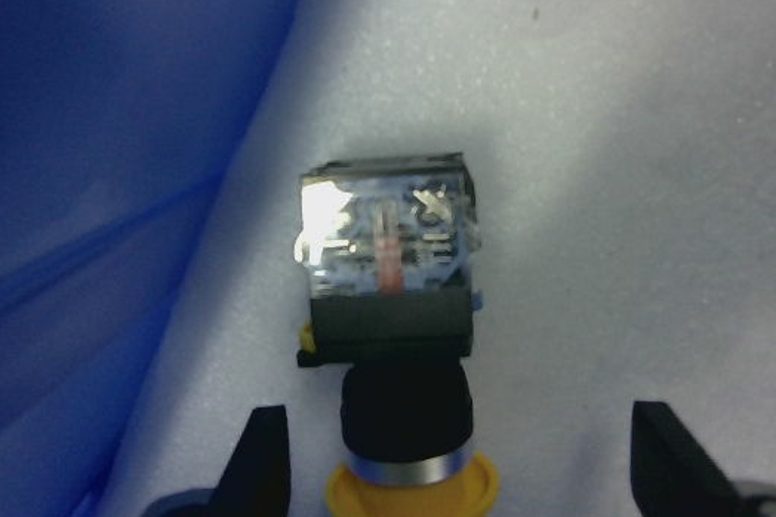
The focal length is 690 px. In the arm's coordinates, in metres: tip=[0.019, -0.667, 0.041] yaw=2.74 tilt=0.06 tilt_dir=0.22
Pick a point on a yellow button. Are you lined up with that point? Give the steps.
Yellow button: at (416, 505)
Spot straight below the gripper: (455, 431)
Error right in the picture ≈ -0.009 m
Error up in the picture ≈ -0.008 m
Picture right, in the arm's axes = (cos(yaw), sin(yaw)) = (cos(2.74), sin(2.74)) = (-0.920, 0.391)
Picture up, in the arm's axes = (-sin(yaw), cos(yaw)) = (-0.391, -0.920)
Move = error right * picture right + error up * picture up = -0.009 * (-0.920, 0.391) + (-0.008) * (-0.391, -0.920) = (0.011, 0.004) m
New position = tip + move = (0.019, -0.667) + (0.011, 0.004) = (0.030, -0.663) m
Length of the move = sqrt(0.011^2 + 0.004^2) = 0.012 m
Lined up (within 0.02 m)? 0.012 < 0.02, so yes
